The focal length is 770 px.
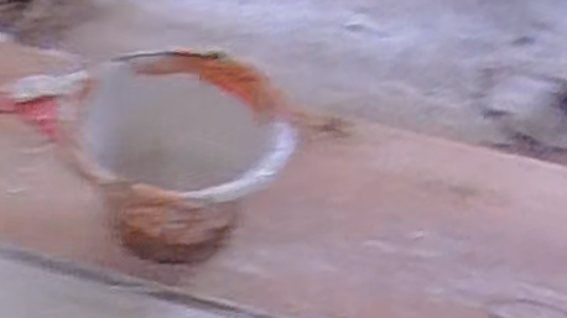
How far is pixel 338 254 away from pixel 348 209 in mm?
80

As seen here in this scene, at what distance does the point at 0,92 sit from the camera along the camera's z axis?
1103 mm

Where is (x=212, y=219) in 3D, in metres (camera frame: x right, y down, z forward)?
(-0.078, 0.067, 0.842)

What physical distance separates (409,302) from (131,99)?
1.335 feet

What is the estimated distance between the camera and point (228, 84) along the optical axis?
98.8 cm

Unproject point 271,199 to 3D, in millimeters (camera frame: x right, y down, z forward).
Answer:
(-15, 53, 993)

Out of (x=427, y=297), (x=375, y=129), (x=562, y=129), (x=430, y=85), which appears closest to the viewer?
(x=427, y=297)

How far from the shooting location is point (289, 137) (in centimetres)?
84.3

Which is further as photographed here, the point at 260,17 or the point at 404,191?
the point at 260,17

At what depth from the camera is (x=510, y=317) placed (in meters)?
0.895

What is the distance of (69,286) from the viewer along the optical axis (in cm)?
80.5

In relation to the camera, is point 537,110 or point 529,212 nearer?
point 529,212

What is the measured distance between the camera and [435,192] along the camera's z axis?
1061 mm

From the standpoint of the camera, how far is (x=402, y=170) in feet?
3.559

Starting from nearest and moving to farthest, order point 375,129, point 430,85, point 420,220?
point 420,220
point 375,129
point 430,85

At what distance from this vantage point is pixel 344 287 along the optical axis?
2.954 feet

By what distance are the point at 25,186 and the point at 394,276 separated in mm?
475

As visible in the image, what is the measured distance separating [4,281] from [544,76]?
7.251 ft

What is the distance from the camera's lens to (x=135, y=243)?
844 mm

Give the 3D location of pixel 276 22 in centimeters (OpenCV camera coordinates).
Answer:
(-2.5, -50.2, 285.2)

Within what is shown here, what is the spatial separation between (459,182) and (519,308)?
230mm

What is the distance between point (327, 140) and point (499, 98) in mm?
1625

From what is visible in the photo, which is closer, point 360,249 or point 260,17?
point 360,249
